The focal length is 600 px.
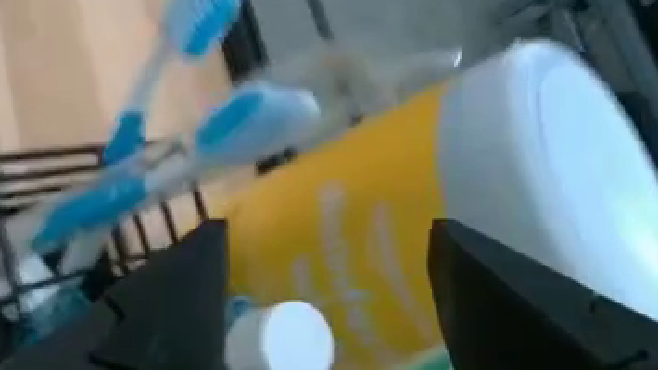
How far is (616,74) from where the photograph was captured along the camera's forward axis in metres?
2.71

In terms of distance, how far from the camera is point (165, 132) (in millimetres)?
341

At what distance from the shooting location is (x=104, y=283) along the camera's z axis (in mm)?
264

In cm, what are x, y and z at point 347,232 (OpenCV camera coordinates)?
(0.6, 1.5, 20.0)

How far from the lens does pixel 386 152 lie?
20.0 cm

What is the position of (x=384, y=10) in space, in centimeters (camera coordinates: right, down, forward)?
(20.6, -66.4, 225.8)

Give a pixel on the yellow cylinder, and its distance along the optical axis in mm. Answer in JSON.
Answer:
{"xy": [434, 202], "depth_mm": 179}

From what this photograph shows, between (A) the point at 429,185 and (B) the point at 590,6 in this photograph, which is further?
(B) the point at 590,6

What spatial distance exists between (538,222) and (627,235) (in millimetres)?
43

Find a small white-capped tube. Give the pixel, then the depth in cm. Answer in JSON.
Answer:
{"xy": [284, 345], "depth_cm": 15.5}

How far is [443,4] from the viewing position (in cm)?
264.9

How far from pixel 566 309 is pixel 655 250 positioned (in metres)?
0.14

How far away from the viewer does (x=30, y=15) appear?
0.30m

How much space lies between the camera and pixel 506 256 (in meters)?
0.09

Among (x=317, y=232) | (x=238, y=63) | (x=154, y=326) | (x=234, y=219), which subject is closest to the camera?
(x=154, y=326)

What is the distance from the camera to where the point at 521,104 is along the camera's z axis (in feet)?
0.57

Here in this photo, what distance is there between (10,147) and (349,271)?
0.18 metres

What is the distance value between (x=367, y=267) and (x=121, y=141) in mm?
88

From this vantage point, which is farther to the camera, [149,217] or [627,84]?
[627,84]
